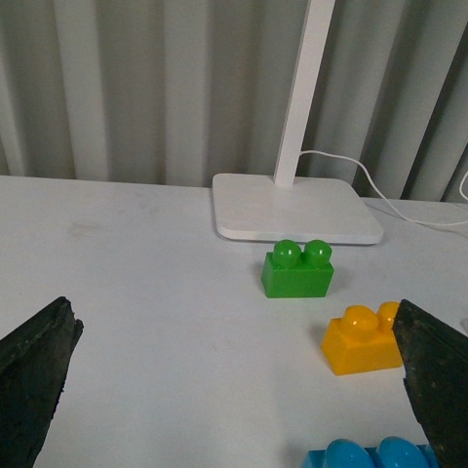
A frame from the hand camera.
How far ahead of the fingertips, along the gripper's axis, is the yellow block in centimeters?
14.9 centimeters
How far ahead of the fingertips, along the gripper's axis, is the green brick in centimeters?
24.0 centimeters
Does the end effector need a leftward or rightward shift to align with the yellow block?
right
